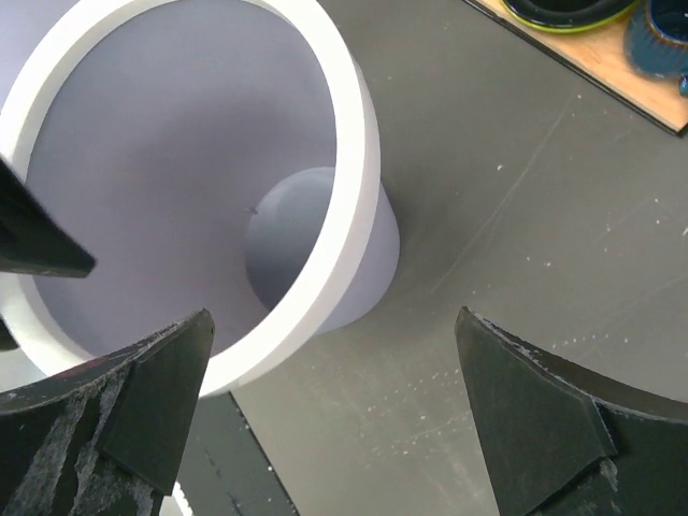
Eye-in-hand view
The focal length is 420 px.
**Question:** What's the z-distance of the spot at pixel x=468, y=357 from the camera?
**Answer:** I'd estimate 0.136m.

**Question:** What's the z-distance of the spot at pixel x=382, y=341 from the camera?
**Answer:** I'd estimate 0.462m.

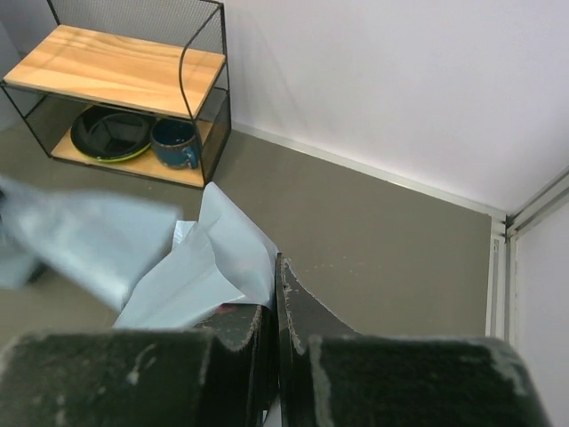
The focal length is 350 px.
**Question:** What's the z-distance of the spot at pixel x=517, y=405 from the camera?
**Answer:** I'd estimate 0.030m.

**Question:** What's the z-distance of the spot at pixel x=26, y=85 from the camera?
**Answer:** I'd estimate 0.497m.

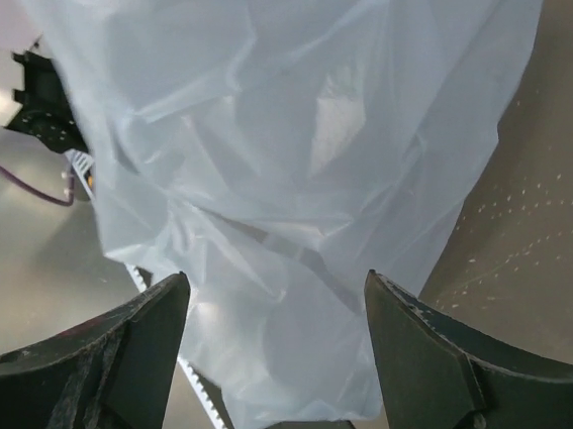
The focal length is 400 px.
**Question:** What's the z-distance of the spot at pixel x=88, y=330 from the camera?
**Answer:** I'd estimate 0.088m.

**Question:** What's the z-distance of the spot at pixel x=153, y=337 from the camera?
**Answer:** I'd estimate 0.107m.

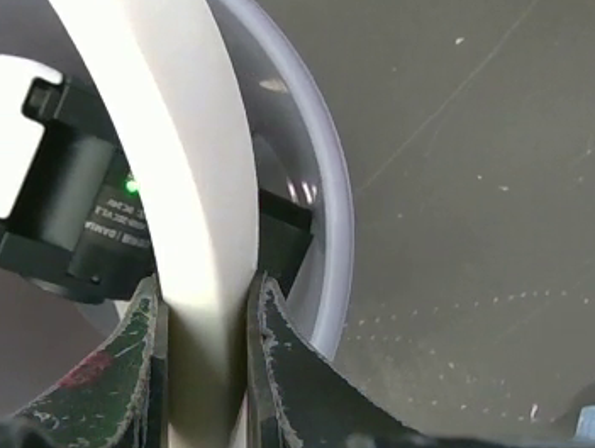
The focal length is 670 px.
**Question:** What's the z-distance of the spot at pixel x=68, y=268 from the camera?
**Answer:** I'd estimate 0.220m.

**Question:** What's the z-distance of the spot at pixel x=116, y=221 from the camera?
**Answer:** I'd estimate 0.225m.

